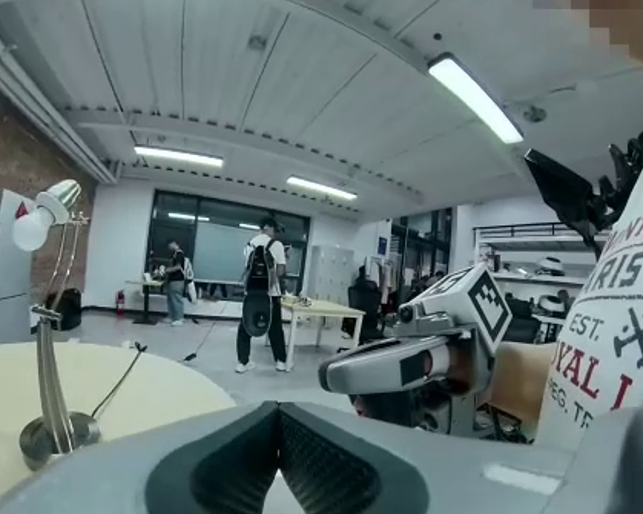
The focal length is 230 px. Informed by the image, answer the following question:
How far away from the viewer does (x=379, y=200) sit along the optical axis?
472.3cm

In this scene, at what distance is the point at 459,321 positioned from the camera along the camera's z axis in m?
0.200

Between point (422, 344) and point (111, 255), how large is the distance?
4.850 m

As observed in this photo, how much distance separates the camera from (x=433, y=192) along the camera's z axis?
400.8 centimetres

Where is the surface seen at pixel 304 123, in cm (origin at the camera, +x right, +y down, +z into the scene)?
(-14.5, -155.6, 257.2)

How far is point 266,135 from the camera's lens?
2.842 m

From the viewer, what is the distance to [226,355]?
246.2cm

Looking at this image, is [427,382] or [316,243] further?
[316,243]

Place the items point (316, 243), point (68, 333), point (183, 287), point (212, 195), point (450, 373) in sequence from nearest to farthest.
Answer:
1. point (450, 373)
2. point (68, 333)
3. point (183, 287)
4. point (212, 195)
5. point (316, 243)

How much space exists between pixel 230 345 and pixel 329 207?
12.440 feet

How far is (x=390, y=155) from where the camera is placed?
3.086 meters

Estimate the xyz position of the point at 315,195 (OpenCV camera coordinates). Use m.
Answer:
(-0.110, -1.314, 4.982)

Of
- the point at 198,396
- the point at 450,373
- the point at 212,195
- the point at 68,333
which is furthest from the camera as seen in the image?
the point at 212,195

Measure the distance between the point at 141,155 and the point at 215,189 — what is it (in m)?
1.541

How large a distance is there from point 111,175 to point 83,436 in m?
4.415

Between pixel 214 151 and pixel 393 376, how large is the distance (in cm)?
387.7

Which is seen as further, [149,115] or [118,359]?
[149,115]

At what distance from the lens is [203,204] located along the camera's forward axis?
430.2 centimetres

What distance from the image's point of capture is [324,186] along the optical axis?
11.730ft

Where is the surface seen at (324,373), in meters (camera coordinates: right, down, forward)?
(0.005, 0.098, 0.182)

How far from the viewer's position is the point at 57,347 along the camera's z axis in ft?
1.407

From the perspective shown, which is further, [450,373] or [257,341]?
[257,341]

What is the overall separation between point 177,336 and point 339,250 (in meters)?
3.716
